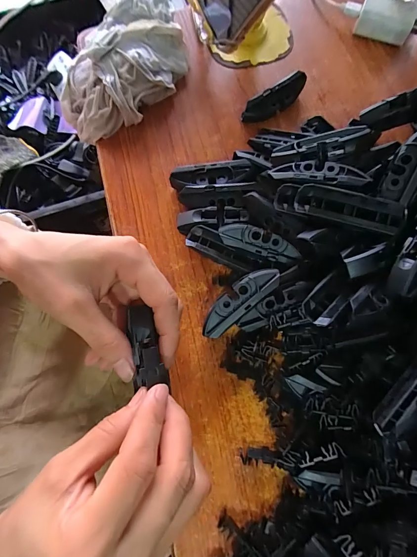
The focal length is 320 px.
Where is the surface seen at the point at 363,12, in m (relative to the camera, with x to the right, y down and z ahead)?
(0.160, -0.274, 0.326)

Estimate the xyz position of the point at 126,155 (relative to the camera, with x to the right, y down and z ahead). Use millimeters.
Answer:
(-78, -117, 301)

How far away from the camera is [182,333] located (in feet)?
0.84

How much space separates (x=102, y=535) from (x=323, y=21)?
0.47 metres

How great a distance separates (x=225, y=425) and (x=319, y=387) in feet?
0.24

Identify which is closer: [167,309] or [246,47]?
[167,309]

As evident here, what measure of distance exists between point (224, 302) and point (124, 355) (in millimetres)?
84

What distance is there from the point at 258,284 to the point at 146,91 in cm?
21.5

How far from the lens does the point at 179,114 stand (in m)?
0.32

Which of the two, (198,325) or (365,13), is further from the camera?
(365,13)

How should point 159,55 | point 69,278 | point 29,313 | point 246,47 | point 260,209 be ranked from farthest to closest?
point 29,313, point 246,47, point 159,55, point 260,209, point 69,278

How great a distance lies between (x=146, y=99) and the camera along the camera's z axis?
305 millimetres

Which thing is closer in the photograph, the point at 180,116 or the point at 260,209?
the point at 260,209

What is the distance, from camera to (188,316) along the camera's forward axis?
258 mm

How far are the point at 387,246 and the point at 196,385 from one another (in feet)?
0.55

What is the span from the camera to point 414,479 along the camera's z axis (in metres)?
0.17

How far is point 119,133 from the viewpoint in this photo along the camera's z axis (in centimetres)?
30.7

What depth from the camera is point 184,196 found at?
269 millimetres

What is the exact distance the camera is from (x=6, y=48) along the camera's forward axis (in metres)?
0.80

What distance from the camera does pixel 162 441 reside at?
157 mm

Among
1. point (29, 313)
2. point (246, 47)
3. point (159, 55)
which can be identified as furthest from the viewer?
point (29, 313)

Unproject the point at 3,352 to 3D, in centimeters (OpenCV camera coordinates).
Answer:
(-26.8, 9.7, 41.4)

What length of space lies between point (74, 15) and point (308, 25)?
711 millimetres
